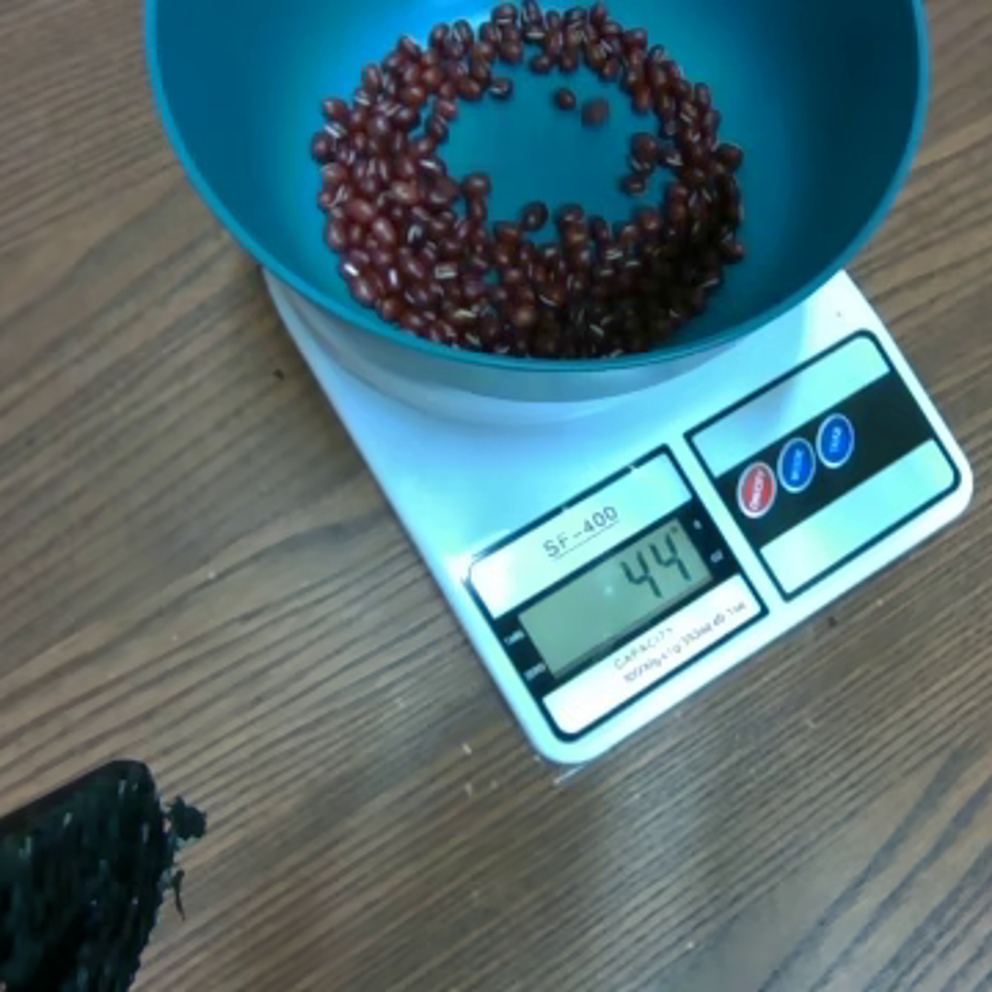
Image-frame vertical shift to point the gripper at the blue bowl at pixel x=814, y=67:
up
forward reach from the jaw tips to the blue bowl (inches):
7.3
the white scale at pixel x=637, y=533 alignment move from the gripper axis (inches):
0.3 right, 1.8 down
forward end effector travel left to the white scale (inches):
5.8
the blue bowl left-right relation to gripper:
right
